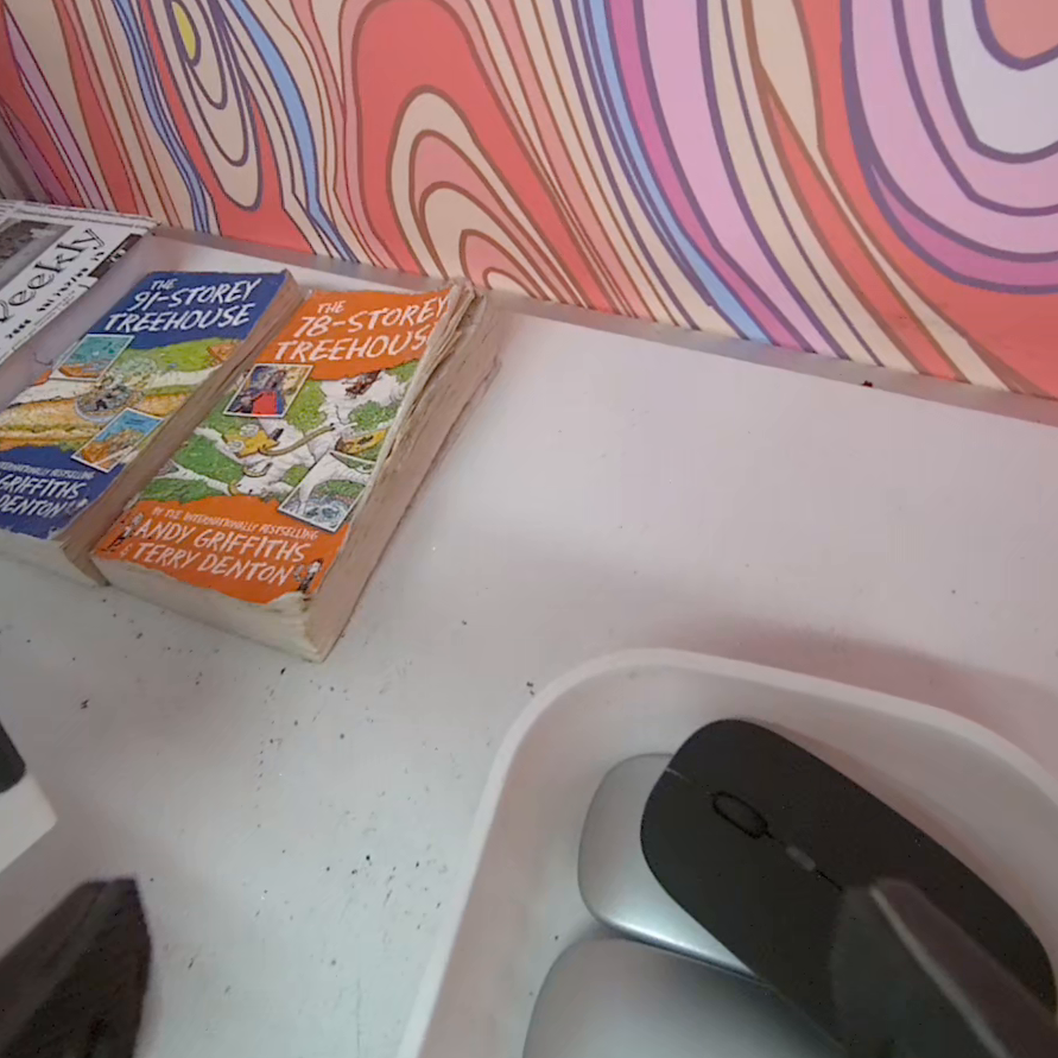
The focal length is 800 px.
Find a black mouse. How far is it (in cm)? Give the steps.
Location: (762, 830)
Opposite edges: (776, 990), (911, 824)
Apparent size = √((911 − 776)² + (990 − 824)²) = 214 px
True size ≈ 5.7 cm
Depth = focal length × true size ÷ apparent size = 800 × 5.7 ÷ 214 = 21.3 cm
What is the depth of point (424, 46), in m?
0.450
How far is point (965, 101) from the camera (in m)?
0.339
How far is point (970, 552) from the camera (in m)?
0.333
